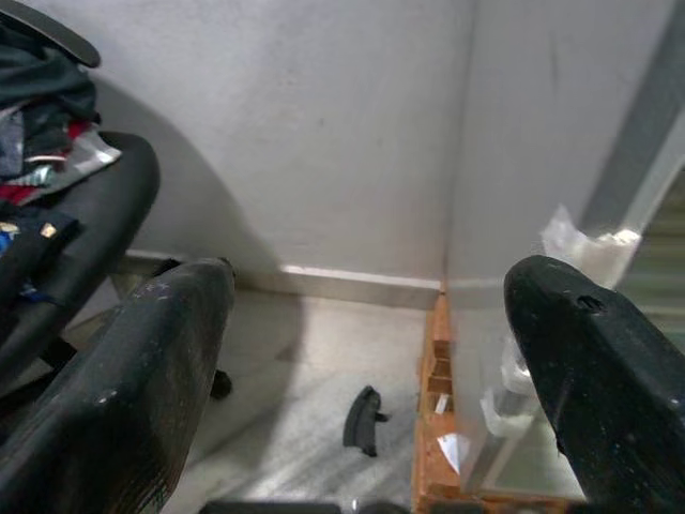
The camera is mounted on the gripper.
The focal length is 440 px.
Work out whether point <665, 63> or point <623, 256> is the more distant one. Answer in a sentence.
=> Point <623, 256> sits farther back.
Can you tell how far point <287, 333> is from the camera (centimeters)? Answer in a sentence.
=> I'd estimate 95.8 cm.
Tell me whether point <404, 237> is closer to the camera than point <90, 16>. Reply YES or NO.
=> NO
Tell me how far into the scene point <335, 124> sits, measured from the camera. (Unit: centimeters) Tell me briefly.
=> Depth: 69.5 cm.
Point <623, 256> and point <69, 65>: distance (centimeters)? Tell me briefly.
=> About 67.9 cm.
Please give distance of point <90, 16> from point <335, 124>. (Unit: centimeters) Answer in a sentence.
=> It comes to 39.6 cm.
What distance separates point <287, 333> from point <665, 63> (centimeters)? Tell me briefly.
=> Around 87.9 cm.
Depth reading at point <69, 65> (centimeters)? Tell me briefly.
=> 57.7 cm or so.
